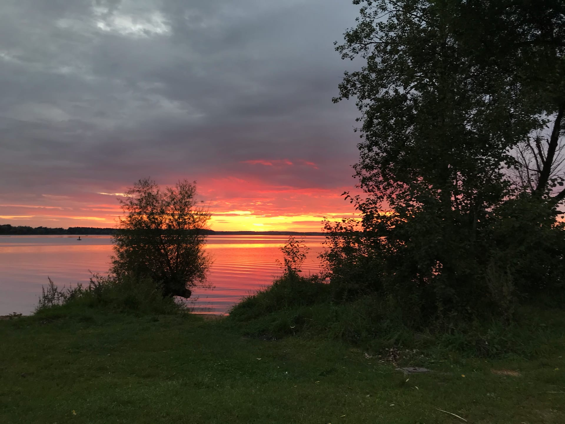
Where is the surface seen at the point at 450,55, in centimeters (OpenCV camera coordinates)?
(583, -543, 1341)

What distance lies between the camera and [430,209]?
9.46 m

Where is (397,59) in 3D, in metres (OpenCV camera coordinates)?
(4.17, -5.52, 14.01)

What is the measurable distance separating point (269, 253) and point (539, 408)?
68.5 meters

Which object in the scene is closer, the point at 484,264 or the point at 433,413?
the point at 433,413

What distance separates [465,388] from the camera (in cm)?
613

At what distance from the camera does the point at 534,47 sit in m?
13.2

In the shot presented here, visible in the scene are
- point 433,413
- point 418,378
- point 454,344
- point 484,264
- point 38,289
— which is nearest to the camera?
point 433,413

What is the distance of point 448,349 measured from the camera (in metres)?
8.16

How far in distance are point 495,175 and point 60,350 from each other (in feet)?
39.3

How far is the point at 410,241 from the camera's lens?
9.76 metres

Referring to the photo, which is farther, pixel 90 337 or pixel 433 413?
pixel 90 337

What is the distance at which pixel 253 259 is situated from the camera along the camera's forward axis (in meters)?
58.6

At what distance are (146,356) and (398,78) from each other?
12.5m

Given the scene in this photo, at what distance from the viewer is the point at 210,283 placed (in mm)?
30750

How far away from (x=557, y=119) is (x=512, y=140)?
5.87 meters

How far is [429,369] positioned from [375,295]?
3.69 metres

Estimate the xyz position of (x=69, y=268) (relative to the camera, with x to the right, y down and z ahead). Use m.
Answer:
(-24.39, 6.47, 44.31)

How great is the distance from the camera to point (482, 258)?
9930 millimetres

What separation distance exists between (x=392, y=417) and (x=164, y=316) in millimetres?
9970

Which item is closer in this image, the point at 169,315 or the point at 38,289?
the point at 169,315

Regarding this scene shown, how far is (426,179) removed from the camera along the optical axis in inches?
417

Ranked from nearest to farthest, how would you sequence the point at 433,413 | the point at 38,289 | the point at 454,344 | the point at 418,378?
the point at 433,413 < the point at 418,378 < the point at 454,344 < the point at 38,289
